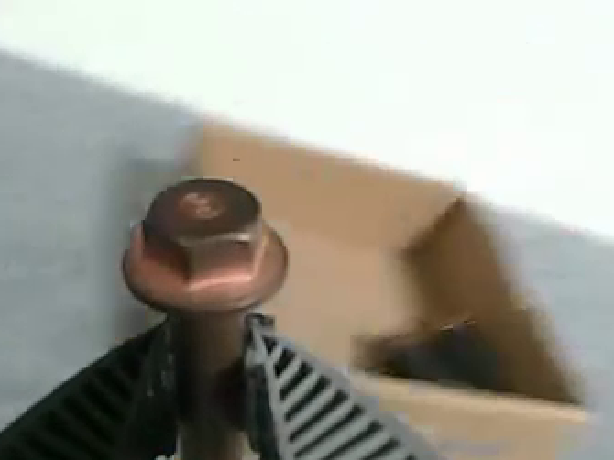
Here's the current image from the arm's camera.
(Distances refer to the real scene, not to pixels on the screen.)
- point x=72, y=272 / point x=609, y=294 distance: 13 in.
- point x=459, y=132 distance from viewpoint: 20 in.
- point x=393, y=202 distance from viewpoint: 17 in.
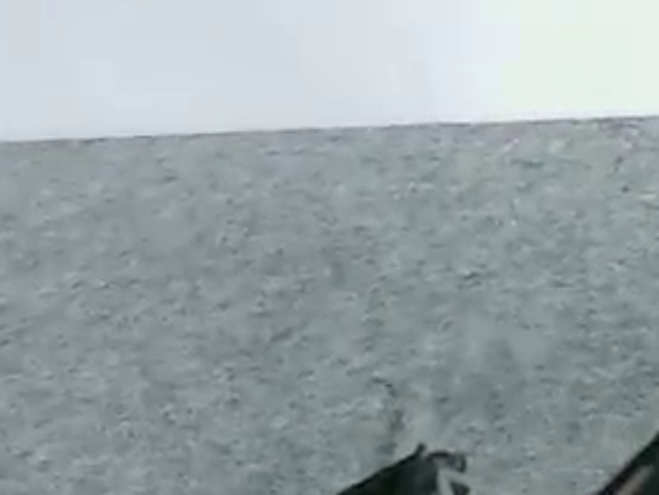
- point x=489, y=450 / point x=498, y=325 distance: 2 in.
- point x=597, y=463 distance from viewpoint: 11 in.
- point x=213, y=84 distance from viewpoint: 19 in.
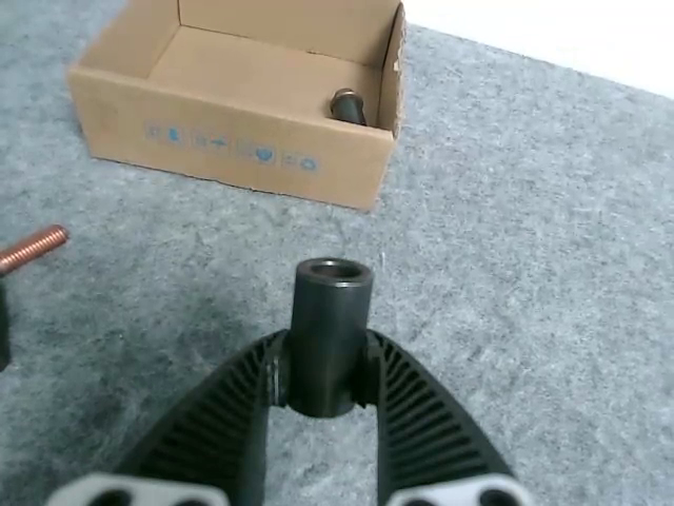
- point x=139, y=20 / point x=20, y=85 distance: 3 in.
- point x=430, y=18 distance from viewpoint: 16 in.
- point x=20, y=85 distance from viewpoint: 11 in.
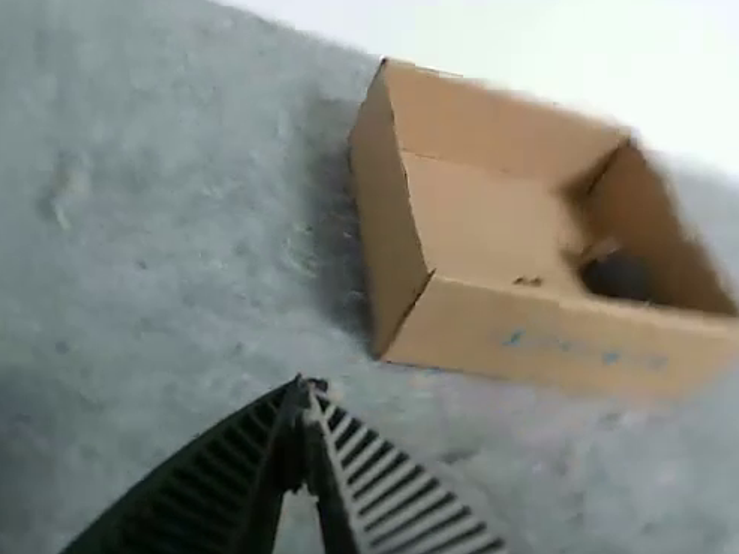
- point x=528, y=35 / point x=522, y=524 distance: 12 in.
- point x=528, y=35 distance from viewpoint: 17 in.
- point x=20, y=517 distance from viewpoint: 7 in.
